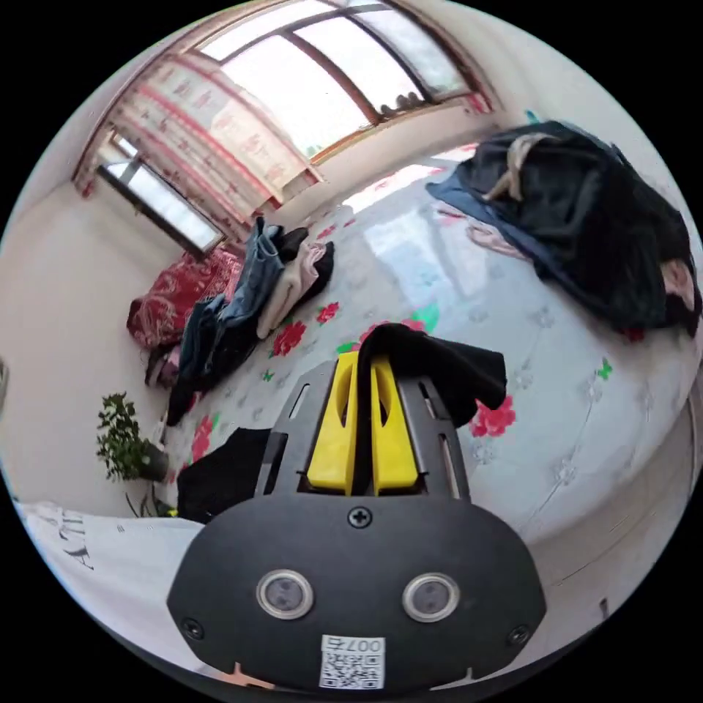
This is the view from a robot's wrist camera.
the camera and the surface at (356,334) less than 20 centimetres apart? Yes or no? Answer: No
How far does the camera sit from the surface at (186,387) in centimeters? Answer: 87.5
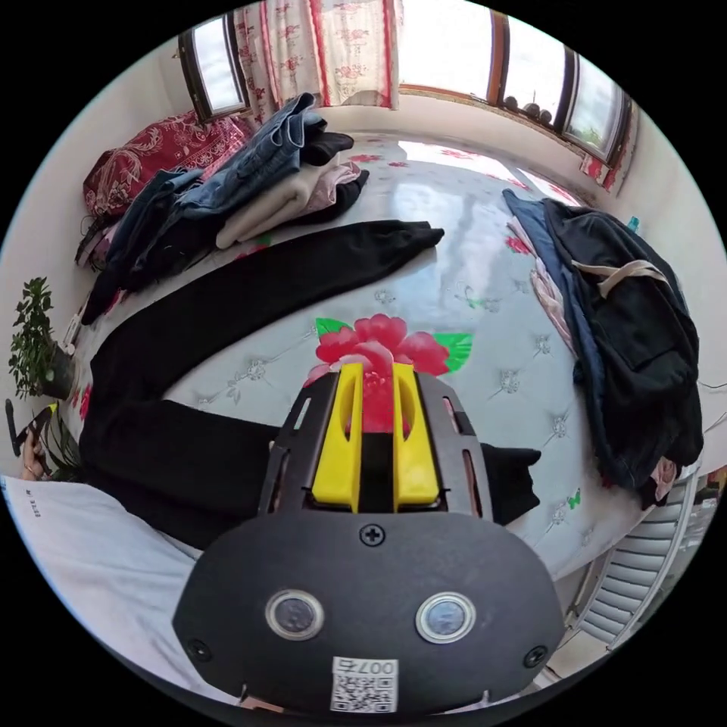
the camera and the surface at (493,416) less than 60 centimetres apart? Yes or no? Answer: Yes
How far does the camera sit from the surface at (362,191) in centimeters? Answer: 48.5
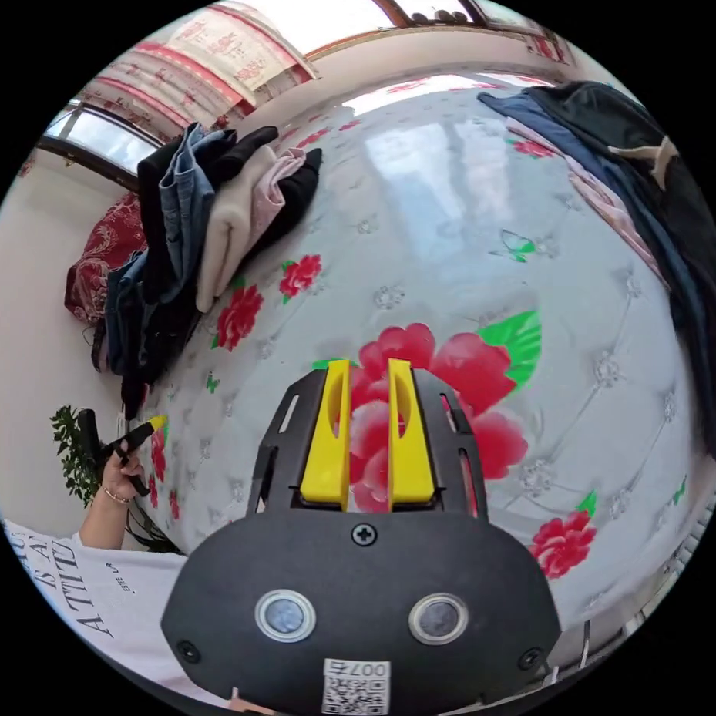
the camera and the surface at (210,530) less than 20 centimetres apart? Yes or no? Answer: No
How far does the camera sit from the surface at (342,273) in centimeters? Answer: 27.0
